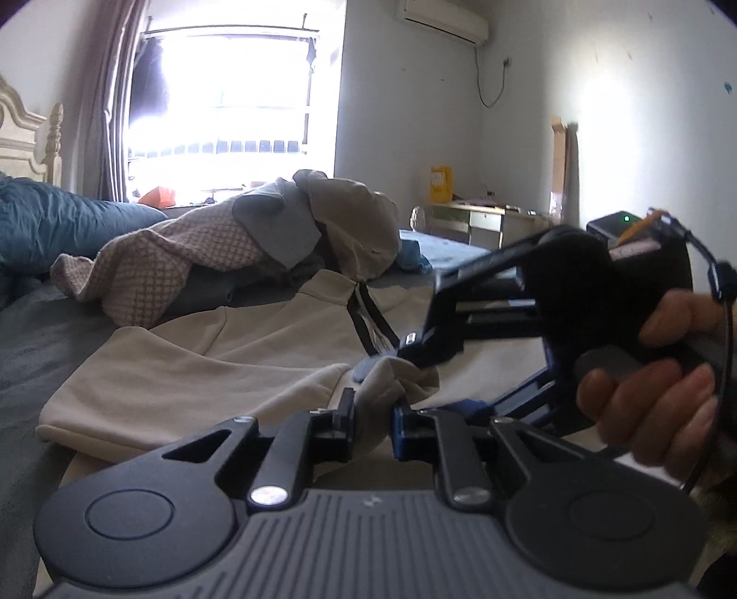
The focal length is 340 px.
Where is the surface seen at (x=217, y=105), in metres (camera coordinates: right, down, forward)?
(-1.217, -1.665, 2.149)

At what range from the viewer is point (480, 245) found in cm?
205.4

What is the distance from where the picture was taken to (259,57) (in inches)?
82.62

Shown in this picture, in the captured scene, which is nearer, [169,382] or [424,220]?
[169,382]

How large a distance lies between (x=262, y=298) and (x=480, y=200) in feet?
7.160

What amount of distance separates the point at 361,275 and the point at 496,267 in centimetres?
52.9

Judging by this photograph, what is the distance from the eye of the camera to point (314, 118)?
2.505 m

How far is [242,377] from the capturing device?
263 mm

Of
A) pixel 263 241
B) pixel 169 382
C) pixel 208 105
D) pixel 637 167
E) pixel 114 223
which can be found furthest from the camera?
pixel 208 105

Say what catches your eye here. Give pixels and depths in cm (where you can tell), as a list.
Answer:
- grey bed (27, 360)
- beige sweatshirt (207, 369): 26.6 cm
- teal duvet (59, 221)

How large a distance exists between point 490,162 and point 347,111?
1.167 meters

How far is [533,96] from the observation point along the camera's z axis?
6.231 feet

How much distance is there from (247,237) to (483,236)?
1.766 m

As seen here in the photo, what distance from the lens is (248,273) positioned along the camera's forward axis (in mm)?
542

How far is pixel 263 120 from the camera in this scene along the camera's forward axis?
2.511 metres

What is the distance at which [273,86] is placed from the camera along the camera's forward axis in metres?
2.292

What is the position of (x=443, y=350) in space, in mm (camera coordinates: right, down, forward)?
(36, 17, 168)

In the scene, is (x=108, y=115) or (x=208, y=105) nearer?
(x=108, y=115)
